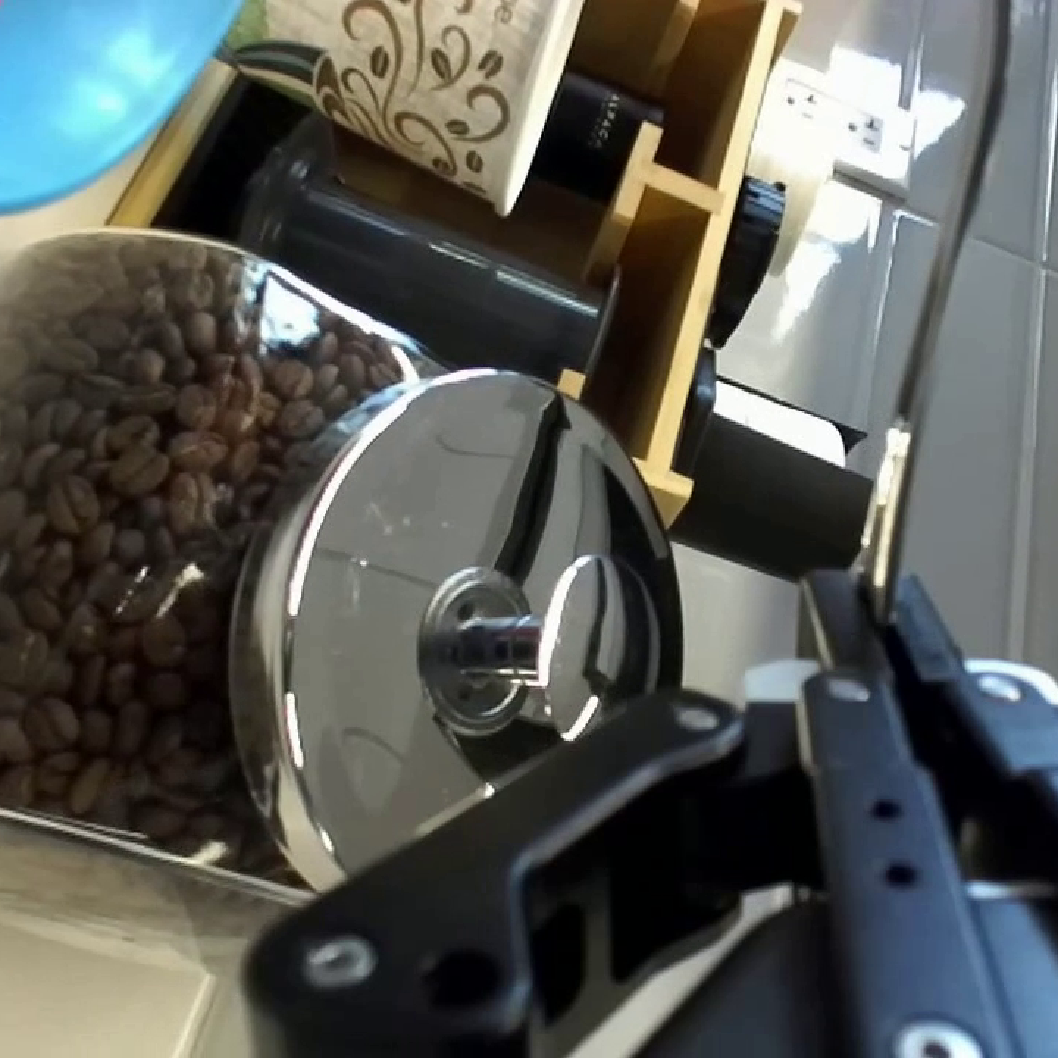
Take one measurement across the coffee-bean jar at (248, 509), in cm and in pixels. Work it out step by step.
Actual span: about 12.5 cm
Opposite edges: (156, 860), (307, 286)
Span in the image = sqrt((307 - 156)^2 + (860 - 286)^2) = 594 px
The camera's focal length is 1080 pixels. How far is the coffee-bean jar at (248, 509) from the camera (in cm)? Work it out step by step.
Depth = focal length * actual span / span in the image = 1080 * 12.5 / 594 = 22.7 cm
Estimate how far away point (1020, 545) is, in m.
0.568
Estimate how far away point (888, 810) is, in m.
0.097
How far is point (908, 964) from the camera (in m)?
0.075
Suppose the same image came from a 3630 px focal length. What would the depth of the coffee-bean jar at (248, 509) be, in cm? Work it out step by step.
Depth = focal length * actual span / span in the image = 3630 * 12.5 / 594 = 76.4 cm
